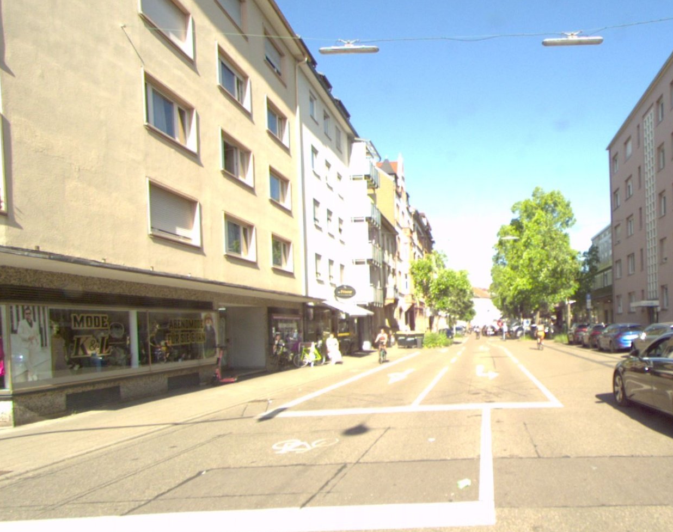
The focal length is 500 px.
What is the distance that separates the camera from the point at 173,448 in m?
8.39

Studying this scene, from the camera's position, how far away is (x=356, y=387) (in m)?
14.6

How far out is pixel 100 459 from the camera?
26.7 ft

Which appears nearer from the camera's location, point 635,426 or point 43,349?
point 635,426

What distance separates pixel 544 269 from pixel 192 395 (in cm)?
3360

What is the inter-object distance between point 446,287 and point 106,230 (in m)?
29.8

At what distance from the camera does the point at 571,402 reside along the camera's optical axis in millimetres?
9142

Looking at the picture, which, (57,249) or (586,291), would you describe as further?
(586,291)

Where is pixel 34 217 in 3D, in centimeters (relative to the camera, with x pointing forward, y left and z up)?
(1136, 535, 78)

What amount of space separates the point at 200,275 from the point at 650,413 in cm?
1316

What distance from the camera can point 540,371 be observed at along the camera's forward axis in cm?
1537

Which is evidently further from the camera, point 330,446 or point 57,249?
point 57,249

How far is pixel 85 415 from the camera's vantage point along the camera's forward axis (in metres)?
11.8

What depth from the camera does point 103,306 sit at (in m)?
12.7

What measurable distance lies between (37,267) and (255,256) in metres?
10.4

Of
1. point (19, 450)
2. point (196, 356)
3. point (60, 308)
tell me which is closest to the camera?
point (19, 450)

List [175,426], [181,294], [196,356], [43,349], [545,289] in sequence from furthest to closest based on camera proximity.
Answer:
[545,289] > [196,356] > [181,294] > [43,349] > [175,426]

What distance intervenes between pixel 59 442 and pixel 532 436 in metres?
7.81

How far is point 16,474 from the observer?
752 cm

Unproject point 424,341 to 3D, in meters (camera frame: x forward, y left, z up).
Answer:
(38.81, -7.23, -5.95)

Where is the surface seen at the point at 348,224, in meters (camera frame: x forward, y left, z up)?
(32.95, -1.13, 2.52)

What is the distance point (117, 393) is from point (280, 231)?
36.2 ft

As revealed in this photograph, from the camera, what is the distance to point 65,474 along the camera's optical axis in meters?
7.44
